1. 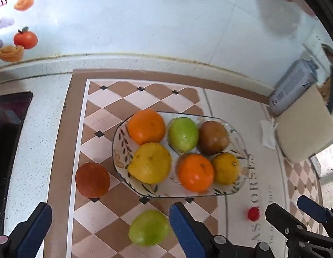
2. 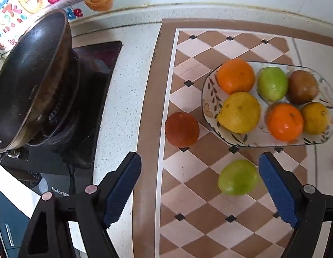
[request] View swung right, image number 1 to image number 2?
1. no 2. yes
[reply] 1. no
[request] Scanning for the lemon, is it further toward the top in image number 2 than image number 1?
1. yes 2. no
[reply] 1. yes
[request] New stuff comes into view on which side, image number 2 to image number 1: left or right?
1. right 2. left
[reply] 1. right
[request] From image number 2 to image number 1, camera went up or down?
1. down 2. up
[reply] 2. up
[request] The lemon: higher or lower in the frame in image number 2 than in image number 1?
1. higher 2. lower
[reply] 1. higher
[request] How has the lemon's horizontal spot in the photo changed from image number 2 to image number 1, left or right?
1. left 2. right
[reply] 1. left
